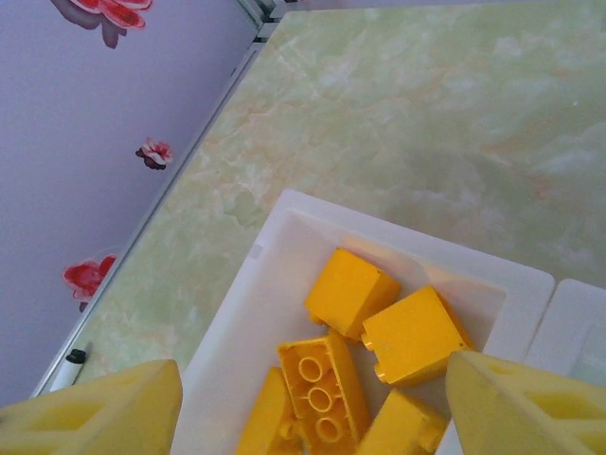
Any idea how wide the yellow lego at <413, 336> is?
a. 4.1 centimeters
b. 7.1 centimeters
a
camera to the yellow lego at <413, 336> distance pls
a. 27.5 centimeters
b. 10.2 centimeters
c. 16.8 centimeters
d. 6.2 centimeters
c
In the actual world, the yellow lego at <413, 336> is how far from the yellow brick at <407, 427>?
a. 19.0 centimeters
b. 3.8 centimeters
c. 11.1 centimeters
d. 6.5 centimeters
b
